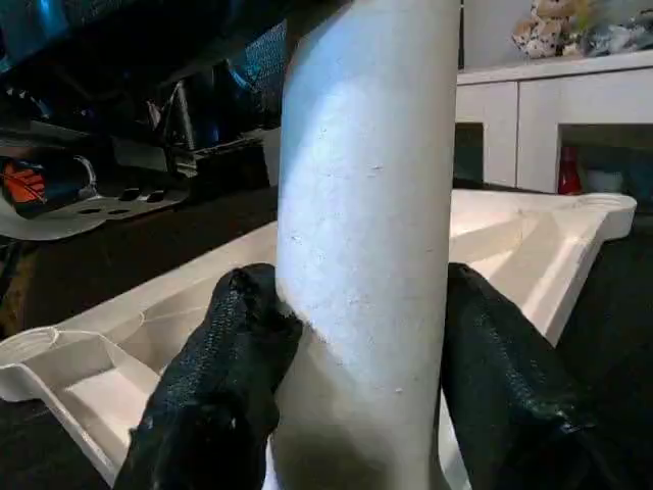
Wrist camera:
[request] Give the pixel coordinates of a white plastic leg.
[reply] (367,234)
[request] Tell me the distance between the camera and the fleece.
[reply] No fleece in view, so I can't say.
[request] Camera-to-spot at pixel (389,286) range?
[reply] Close to 85 millimeters.
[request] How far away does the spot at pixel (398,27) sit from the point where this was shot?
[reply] 85 millimeters.
